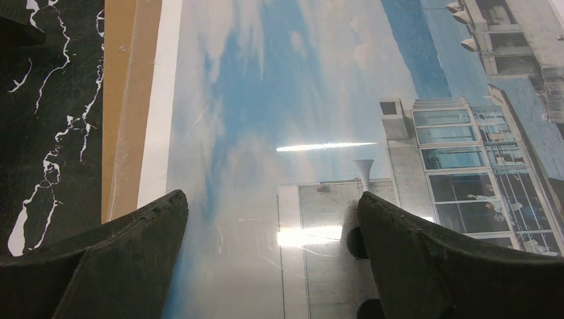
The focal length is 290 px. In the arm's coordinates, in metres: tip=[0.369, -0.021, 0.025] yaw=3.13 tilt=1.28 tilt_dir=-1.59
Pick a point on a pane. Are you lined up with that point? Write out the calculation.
Pane: pixel (457, 157)
Spot straight below the gripper: (272, 200)
Offset right in the image ≈ 0.107 m
Offset up in the image ≈ 0.025 m
Image right, in the arm's axes = (cos(yaw), sin(yaw)) = (cos(3.13), sin(3.13)) = (-1.000, 0.012)
Image up, in the arm's axes = (-sin(yaw), cos(yaw)) = (-0.012, -1.000)
Move = offset right * image right + offset up * image up = 0.107 * (-1.000, 0.012) + 0.025 * (-0.012, -1.000) = (-0.107, -0.024) m
Target = tip + move = (0.369, -0.021) + (-0.107, -0.024) = (0.262, -0.045) m
Length of the move = sqrt((-0.107)^2 + (-0.024)^2) = 0.110 m
Lined up (within 0.02 m)? 0.110 >= 0.02, so no
